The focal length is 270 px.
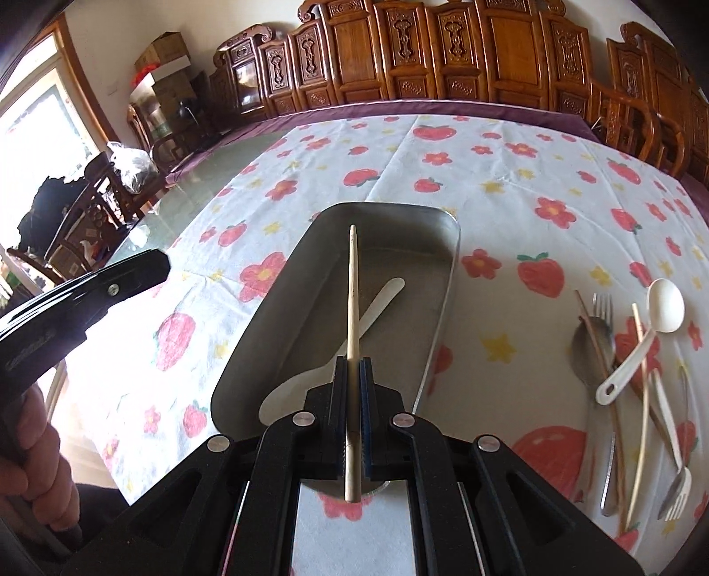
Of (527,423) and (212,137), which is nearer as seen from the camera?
(527,423)

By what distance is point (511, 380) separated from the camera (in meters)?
0.16

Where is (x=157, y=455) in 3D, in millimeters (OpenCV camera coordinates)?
(-194, 156, 185)

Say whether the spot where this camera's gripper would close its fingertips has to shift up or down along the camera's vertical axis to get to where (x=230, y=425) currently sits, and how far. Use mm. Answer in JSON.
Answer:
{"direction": "down", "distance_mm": 46}

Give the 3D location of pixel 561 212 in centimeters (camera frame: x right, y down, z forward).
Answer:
(24.4, -10.1, 23.9)

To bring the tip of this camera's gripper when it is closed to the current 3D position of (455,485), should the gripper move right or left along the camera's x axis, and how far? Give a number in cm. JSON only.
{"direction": "right", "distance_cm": 2.3}

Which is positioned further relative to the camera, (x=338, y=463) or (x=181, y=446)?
(x=181, y=446)

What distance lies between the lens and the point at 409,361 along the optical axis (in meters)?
0.19

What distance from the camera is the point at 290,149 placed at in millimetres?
506

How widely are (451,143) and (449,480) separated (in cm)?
45.9

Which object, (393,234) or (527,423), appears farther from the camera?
(393,234)

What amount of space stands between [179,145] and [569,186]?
1.82m

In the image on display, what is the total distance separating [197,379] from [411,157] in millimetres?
403

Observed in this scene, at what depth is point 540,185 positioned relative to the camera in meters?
0.27

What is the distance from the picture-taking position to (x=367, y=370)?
0.11 metres

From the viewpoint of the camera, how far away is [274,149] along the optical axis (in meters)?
0.54

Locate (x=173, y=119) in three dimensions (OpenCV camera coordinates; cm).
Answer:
(-114.1, -114.2, 117.3)

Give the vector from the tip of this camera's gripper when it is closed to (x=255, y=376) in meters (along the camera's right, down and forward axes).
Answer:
(-0.073, 0.021, 0.058)

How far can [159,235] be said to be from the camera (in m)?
0.46

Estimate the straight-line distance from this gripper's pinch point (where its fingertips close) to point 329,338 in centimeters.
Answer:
9.3

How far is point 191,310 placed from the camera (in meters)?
0.29

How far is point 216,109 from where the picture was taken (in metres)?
1.35

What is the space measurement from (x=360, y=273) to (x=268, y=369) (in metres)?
0.12

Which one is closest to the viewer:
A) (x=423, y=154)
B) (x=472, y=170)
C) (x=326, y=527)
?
(x=326, y=527)

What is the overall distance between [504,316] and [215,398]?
218 mm

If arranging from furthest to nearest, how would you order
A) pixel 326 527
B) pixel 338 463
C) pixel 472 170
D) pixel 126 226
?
pixel 126 226
pixel 472 170
pixel 326 527
pixel 338 463

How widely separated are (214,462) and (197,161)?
1.48 m
